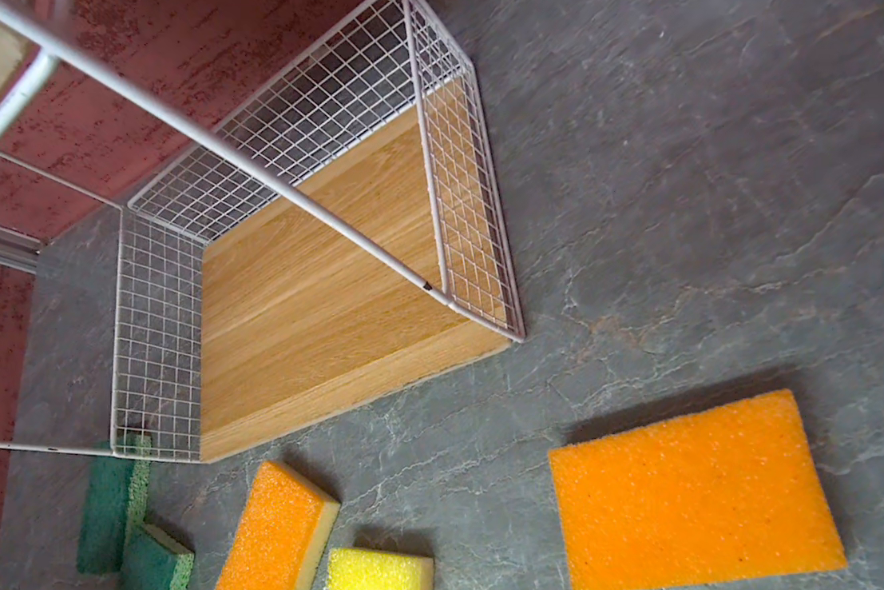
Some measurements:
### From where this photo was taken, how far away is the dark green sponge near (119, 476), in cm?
49.3

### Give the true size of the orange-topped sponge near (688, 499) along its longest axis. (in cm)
11.3

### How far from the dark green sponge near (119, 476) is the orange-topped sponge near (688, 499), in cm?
49.2

